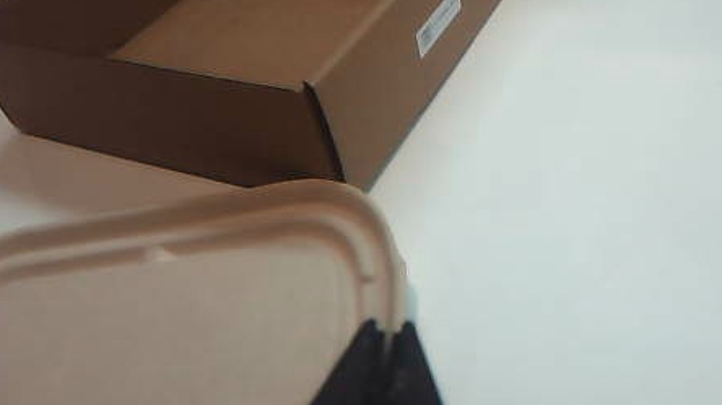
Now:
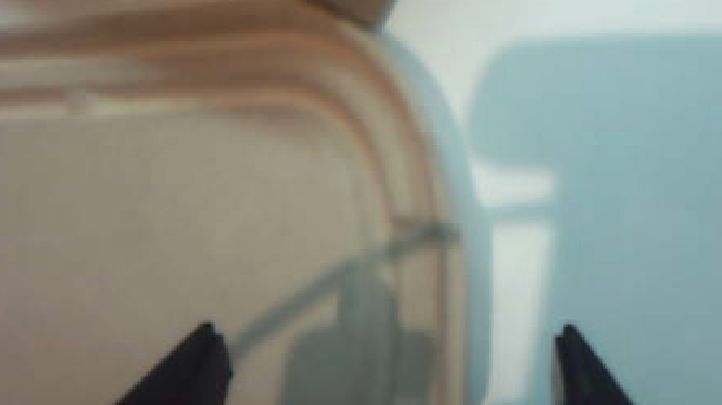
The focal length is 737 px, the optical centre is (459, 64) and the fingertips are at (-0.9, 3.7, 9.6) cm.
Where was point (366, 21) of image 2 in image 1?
[358, 186]
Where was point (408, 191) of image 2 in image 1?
[371, 264]
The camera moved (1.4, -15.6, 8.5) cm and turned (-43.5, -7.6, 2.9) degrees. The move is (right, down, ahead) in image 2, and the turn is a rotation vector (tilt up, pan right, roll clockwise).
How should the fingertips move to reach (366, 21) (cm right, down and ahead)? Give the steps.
Match in image 1: (358, 186)
Lens distortion: small
With the camera's turn undone = (358, 186) rotated by (43.5, 7.6, -2.9) degrees = (443, -430)
Disparity in y = -430 − 21 = -451 px
Pixels from centre = -430 − 64 = -494 px
Depth = (focal length × move down − pixels from centre × move ahead) / disparity = (737 × (-15.6) − (-494) × 8.5) / (-451) = (-11497.2 − (-4199)) / (-451) = -7298.2 / (-451) = 16.2 cm
Right of the camera = (x − centre x) × depth / focal length = (366 − 459) × 16.2 / 737 = -2.0 cm
Down from the camera = (y − centre y) × depth / focal length = (21 − 64) × 16.2 / 737 = -0.9 cm
From the fingertips = (right, down, depth) − fingertips = (-2.0, -0.9, 16.2) − (-0.9, 3.7, 9.6) = (-1.1, -4.6, 6.6) cm
Between the fingers? no
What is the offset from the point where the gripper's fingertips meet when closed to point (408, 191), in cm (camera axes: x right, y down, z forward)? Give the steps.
Match in image 1: (371, 264)
Lens distortion: small
With the camera's turn undone = (371, 264) rotated by (43.5, 7.6, -2.9) degrees = (466, -331)
Disparity in y = -331 − 191 = -522 px
Pixels from centre = -331 − 64 = -395 px
Depth = (focal length × move down − pixels from centre × move ahead) / disparity = (737 × (-15.6) − (-395) × 8.5) / (-522) = (-11497.2 − (-3357.5)) / (-522) = -8139.7 / (-522) = 15.6 cm
Right of the camera = (x − centre x) × depth / focal length = (408 − 459) × 15.6 / 737 = -1.1 cm
Down from the camera = (y − centre y) × depth / focal length = (191 − 64) × 15.6 / 737 = 2.7 cm
From the fingertips = (right, down, depth) − fingertips = (-1.1, 2.7, 15.6) − (-0.9, 3.7, 9.6) = (-0.2, -1.0, 6.0) cm
Between the fingers? no
